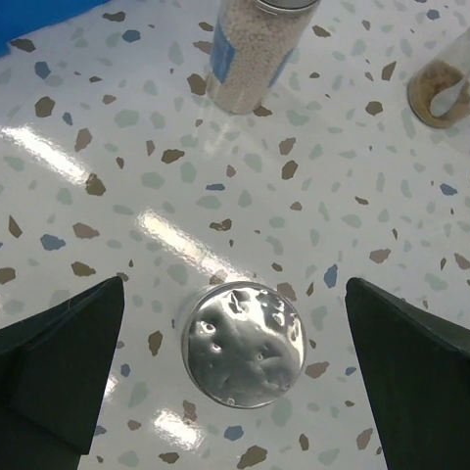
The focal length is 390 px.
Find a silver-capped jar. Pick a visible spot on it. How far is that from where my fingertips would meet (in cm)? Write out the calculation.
Where the fingertips would meet: at (234, 287), depth ≈ 14.9 cm
Silver-capped jar: at (257, 31), depth ≈ 23.9 cm
Ahead = object depth - fingertip depth = 23.9 - 14.9 = 9.0 cm
Right of the fingertips ≈ 1.3 cm
Down from the fingertips ≈ -14.9 cm
Straight-line distance = sqrt(ahead^2 + right^2 + down^2) = sqrt(9.0^2 + 1.3^2 + (-14.9)^2) = 17.5 cm
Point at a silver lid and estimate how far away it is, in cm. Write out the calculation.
Location: (244, 338)
Edge pixels: (244, 282), (244, 407)
Apparent size = 407 - 282 = 125 px
Real size ≈ 5.6 cm
Distance from the camera = focal length * real size / apparent size = 390 * 5.6 / 125 = 17.5 cm
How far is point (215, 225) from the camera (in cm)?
33.2
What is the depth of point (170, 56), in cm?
34.2
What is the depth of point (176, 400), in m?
0.308
